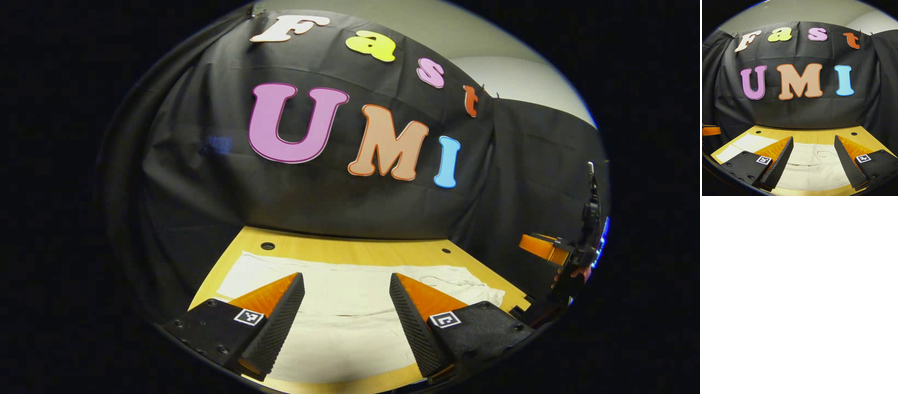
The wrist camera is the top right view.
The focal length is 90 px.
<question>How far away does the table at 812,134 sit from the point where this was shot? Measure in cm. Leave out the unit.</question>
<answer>63.1</answer>
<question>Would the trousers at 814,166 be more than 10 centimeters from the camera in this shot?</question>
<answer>Yes</answer>
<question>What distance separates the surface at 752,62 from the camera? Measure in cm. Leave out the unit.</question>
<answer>63.1</answer>
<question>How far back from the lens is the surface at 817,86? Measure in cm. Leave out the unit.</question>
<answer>64.3</answer>
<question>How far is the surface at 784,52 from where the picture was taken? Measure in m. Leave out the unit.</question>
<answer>0.623</answer>
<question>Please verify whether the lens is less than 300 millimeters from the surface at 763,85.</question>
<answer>No</answer>
